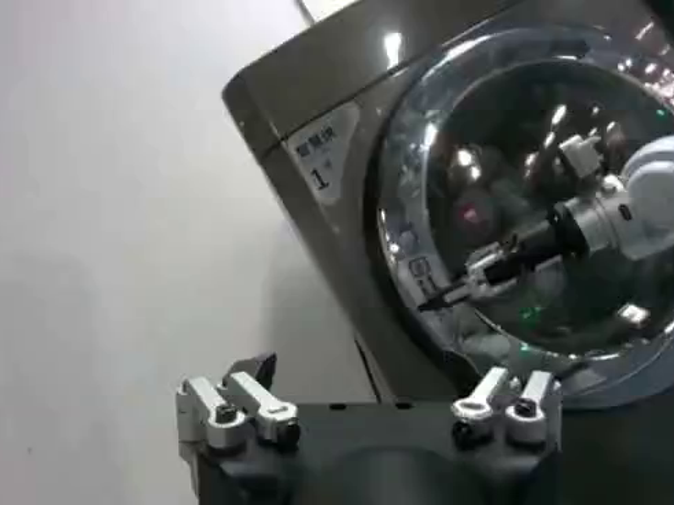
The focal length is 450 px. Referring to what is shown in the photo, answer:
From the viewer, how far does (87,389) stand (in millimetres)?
1439

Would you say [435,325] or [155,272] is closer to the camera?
[435,325]

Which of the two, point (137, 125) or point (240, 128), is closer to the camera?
point (240, 128)

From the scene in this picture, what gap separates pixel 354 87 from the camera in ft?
2.212

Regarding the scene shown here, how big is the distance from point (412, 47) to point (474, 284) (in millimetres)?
391

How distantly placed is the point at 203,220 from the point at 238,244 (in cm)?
13.9

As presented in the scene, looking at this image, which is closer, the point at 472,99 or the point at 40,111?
the point at 472,99

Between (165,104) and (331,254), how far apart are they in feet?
3.642

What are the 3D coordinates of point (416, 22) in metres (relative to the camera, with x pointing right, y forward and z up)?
(0.121, 0.685, 0.350)

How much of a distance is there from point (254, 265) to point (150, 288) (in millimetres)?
345

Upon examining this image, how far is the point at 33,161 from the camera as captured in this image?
4.926ft

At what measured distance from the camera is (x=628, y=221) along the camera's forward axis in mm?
454

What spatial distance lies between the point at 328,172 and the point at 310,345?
2.750 ft

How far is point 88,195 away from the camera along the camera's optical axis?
1.483 meters

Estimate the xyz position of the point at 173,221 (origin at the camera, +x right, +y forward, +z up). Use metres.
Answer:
(-0.523, 1.453, 0.099)

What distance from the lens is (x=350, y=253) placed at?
65.9 cm

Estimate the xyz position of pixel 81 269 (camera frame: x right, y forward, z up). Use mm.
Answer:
(-828, 1467, -56)

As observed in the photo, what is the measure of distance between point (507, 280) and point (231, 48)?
4.388 feet

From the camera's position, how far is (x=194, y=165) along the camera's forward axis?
1.467m

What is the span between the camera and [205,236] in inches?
56.73

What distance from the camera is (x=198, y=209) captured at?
145.1 centimetres
